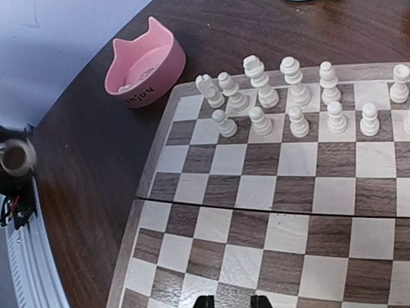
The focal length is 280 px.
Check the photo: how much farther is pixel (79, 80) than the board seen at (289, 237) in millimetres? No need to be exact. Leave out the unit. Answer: 382
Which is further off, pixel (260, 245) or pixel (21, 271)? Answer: pixel (21, 271)
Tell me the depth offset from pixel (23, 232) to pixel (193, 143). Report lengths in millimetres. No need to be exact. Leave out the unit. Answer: -139
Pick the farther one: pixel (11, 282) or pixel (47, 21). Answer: pixel (47, 21)
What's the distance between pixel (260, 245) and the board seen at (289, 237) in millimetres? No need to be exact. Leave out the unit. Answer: 22
